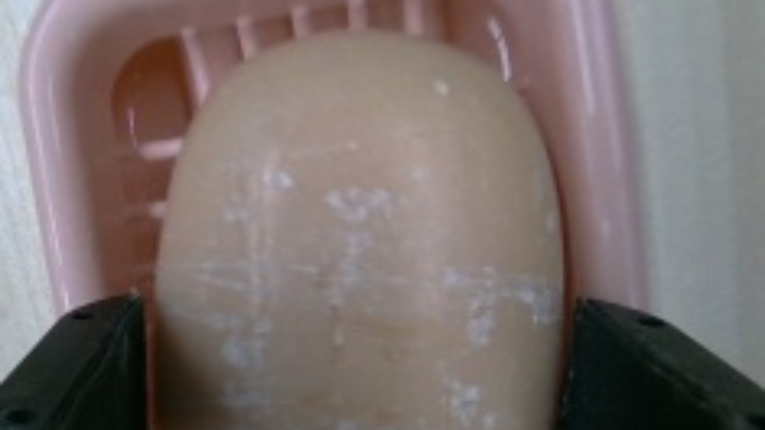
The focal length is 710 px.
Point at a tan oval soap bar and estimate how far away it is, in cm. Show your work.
Position in the image: (359, 268)
Opposite edges: (157, 345), (558, 345)
Size in the image = 558 - 157 = 401 px
Real size: about 4.8 cm
Distance from the camera = focal length * real size / size in the image = 710 * 4.8 / 401 = 8.5 cm
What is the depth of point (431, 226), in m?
0.09
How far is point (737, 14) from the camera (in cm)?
12.4
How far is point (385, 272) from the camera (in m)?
0.09
